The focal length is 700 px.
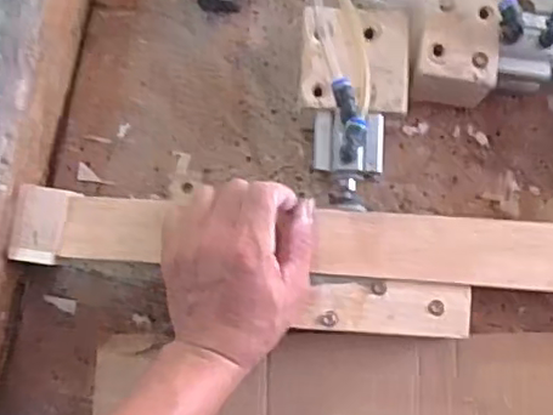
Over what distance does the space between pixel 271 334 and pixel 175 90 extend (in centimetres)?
23.1

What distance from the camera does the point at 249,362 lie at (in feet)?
1.596

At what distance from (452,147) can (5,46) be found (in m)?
0.356

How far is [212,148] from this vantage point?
59.6cm

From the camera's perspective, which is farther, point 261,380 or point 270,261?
point 261,380

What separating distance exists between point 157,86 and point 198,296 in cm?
20.0

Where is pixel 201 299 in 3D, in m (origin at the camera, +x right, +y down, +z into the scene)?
(-0.052, 0.065, 0.491)

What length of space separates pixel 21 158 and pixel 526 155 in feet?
1.339

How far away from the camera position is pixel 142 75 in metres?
0.601

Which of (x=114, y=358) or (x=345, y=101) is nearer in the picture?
(x=345, y=101)

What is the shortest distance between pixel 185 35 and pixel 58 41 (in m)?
0.102

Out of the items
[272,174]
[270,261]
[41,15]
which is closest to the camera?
[270,261]

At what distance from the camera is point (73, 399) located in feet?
1.892

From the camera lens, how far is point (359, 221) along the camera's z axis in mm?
540

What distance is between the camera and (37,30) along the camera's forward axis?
1.736 ft

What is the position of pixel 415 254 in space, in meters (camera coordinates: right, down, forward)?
(0.109, 0.037, 0.538)

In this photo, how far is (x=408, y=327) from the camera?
535 mm

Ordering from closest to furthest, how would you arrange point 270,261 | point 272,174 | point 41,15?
point 270,261
point 41,15
point 272,174

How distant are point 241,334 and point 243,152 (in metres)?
0.177

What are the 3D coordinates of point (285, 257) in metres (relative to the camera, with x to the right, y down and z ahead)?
(0.007, 0.038, 0.513)

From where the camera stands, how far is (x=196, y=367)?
0.472 m

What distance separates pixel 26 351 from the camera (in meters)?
0.579
